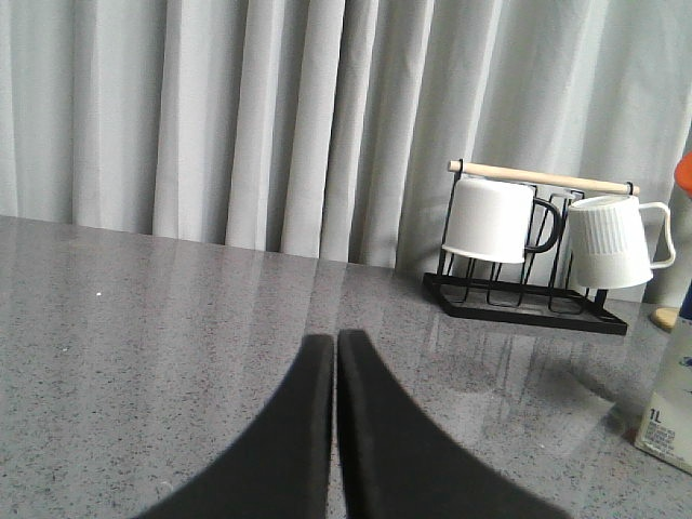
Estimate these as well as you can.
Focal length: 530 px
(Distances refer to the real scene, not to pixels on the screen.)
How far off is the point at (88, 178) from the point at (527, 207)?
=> 59.6 cm
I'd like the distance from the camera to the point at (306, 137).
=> 75.2 cm
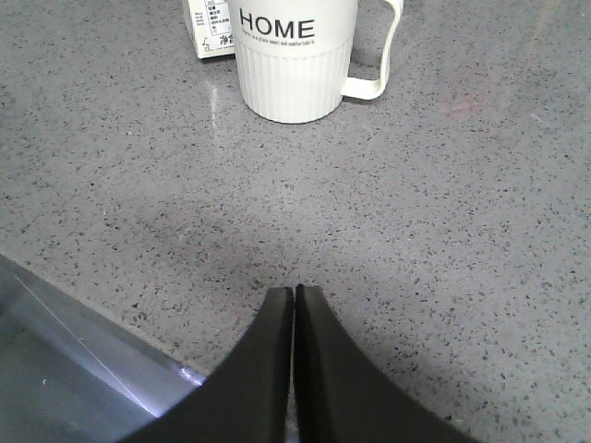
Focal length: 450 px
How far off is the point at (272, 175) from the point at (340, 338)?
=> 20.7 cm
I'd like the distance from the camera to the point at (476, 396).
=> 20.7 cm
